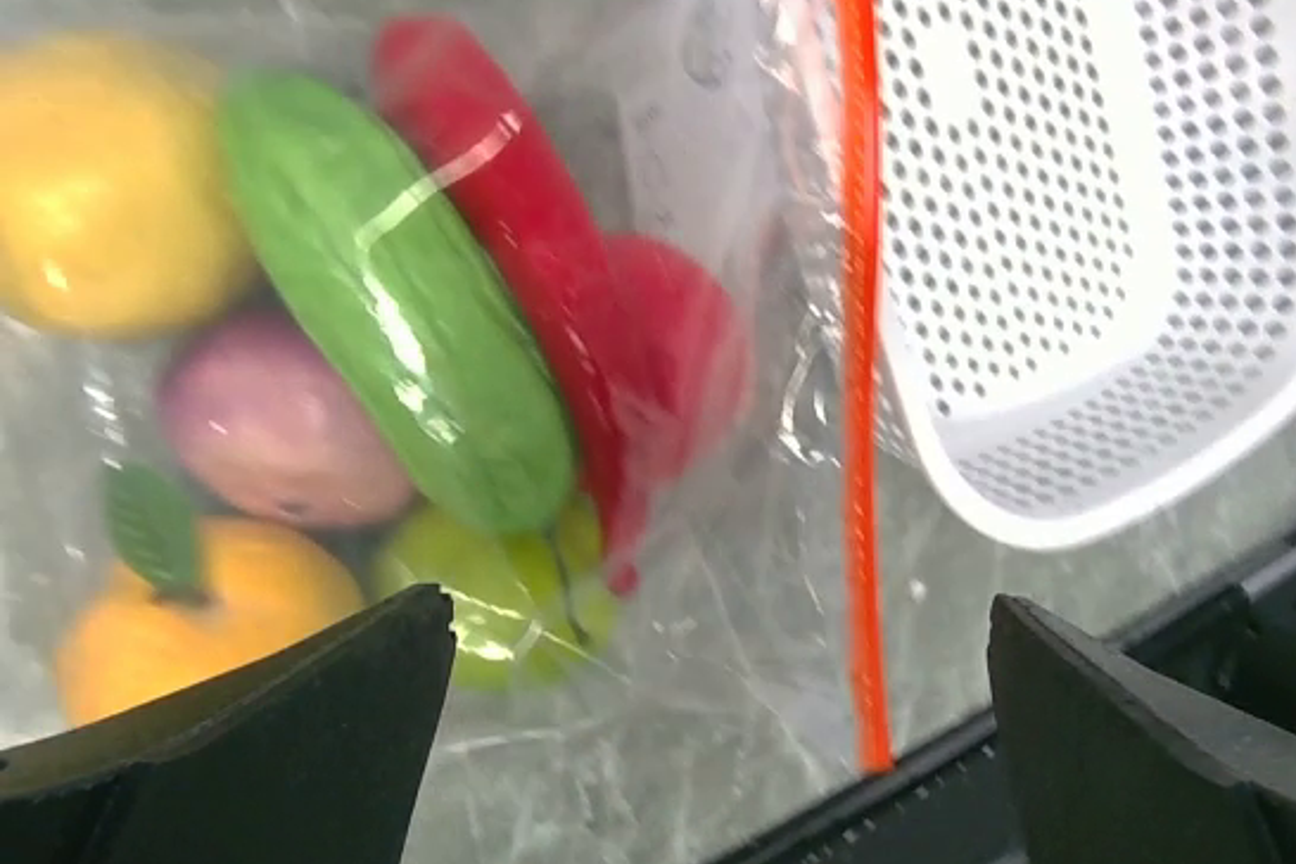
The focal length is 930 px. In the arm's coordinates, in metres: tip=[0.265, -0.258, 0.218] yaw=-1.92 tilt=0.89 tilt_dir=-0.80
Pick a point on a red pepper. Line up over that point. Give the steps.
Red pepper: pixel (537, 236)
Spot straight below the gripper: (542, 529)
Error right in the picture ≈ -0.001 m
Error up in the picture ≈ 0.074 m
Picture right, in the arm's axes = (cos(yaw), sin(yaw)) = (cos(-1.92), sin(-1.92)) = (-0.342, -0.940)
Picture up, in the arm's axes = (-sin(yaw), cos(yaw)) = (0.940, -0.342)
Move = error right × picture right + error up × picture up = -0.001 × (-0.342, -0.940) + 0.074 × (0.940, -0.342) = (0.070, -0.024) m
New position = tip + move = (0.265, -0.258) + (0.070, -0.024) = (0.335, -0.282) m
Distance to move = √(0.070² + (-0.024)²) = 0.074 m
Already lined up (within 0.02 m)? 0.074 ≥ 0.02, so no
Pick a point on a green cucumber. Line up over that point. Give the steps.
Green cucumber: pixel (390, 297)
Spot straight below the gripper: (542, 529)
Error right in the picture ≈ -0.038 m
Error up in the picture ≈ 0.057 m
Picture right, in the arm's axes = (cos(yaw), sin(yaw)) = (cos(-1.92), sin(-1.92)) = (-0.342, -0.940)
Picture up, in the arm's axes = (-sin(yaw), cos(yaw)) = (0.940, -0.342)
Move = error right × picture right + error up × picture up = -0.038 × (-0.342, -0.940) + 0.057 × (0.940, -0.342) = (0.067, 0.016) m
New position = tip + move = (0.265, -0.258) + (0.067, 0.016) = (0.332, -0.242) m
Distance to move = √(0.067² + 0.016²) = 0.069 m
Already lined up (within 0.02 m)? 0.069 ≥ 0.02, so no
